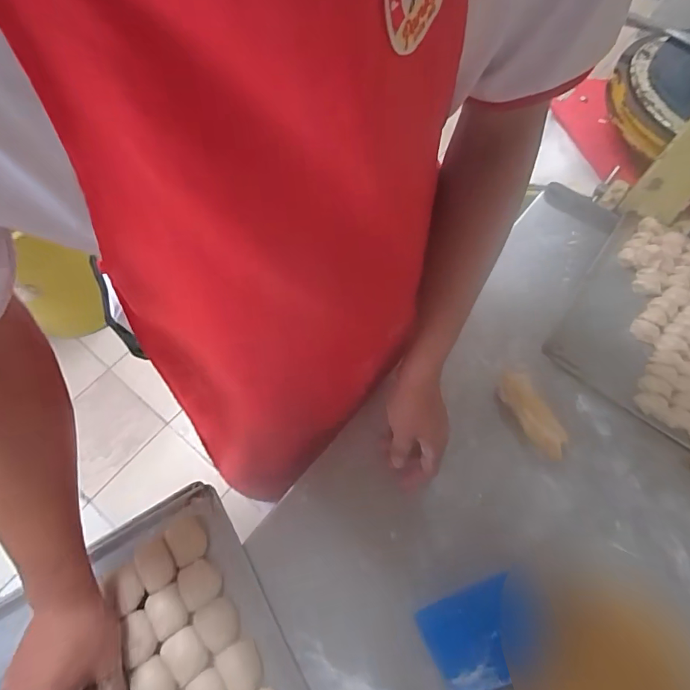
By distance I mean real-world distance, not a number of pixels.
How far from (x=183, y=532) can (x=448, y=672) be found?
0.328 meters

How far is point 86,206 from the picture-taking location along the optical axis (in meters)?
0.229

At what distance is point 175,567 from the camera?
1.635 feet

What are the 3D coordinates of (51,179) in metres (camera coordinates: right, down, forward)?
(-0.143, -0.081, 0.208)

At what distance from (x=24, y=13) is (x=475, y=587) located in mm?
595

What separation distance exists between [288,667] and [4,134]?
531 mm

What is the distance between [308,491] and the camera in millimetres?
557

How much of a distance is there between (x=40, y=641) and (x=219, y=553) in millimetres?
170

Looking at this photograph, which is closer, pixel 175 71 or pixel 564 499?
pixel 175 71

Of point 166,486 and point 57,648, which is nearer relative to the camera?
point 57,648

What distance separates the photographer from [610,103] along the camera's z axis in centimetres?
78.5

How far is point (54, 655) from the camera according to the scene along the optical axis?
403 millimetres

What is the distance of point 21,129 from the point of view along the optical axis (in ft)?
0.596

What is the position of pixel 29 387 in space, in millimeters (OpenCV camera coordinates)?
(-264, 35, 367)

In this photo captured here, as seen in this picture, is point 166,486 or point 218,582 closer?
point 218,582

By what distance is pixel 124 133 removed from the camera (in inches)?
7.40

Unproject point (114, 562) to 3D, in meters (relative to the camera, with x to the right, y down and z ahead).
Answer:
(-0.267, 0.251, 0.516)

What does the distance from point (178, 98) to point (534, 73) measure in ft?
0.746

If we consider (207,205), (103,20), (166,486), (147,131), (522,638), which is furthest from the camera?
(166,486)

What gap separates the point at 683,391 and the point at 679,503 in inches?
5.92

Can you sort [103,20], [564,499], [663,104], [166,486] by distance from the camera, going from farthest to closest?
[166,486]
[663,104]
[564,499]
[103,20]

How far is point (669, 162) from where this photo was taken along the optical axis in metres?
0.667

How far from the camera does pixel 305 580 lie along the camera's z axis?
51.3 cm
